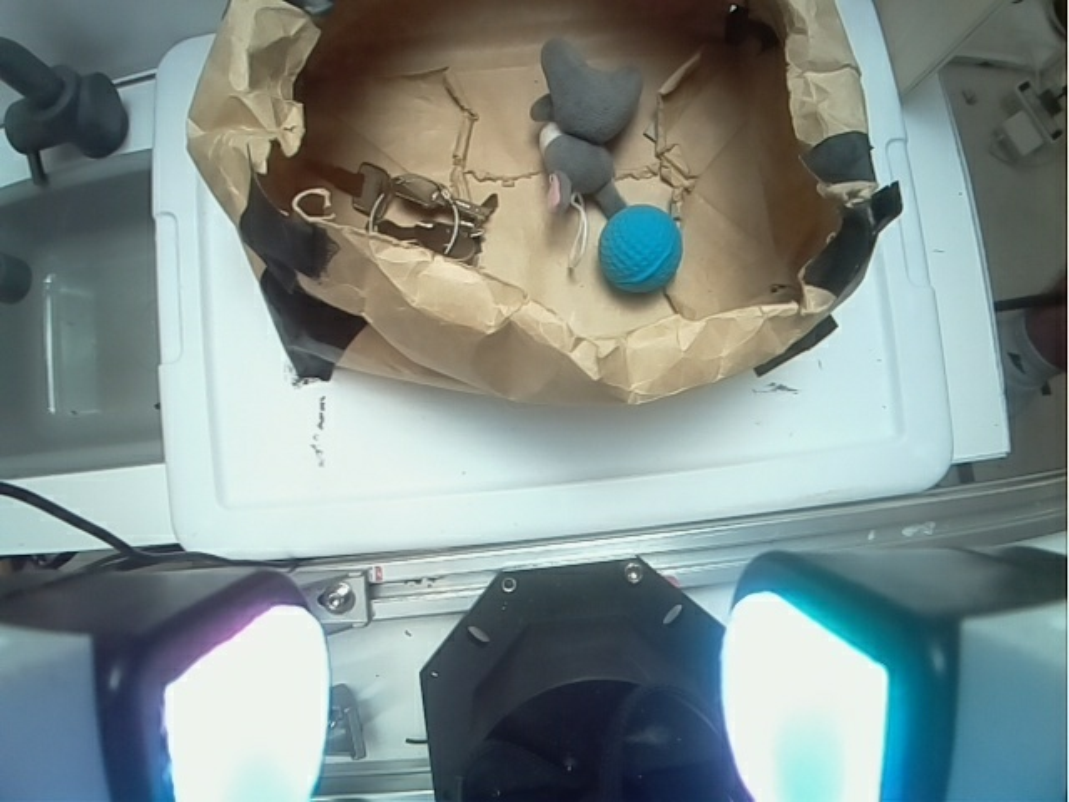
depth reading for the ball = 25.9 cm
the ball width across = 4.0 cm
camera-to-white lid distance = 28.8 cm
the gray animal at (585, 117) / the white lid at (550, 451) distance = 16.4 cm
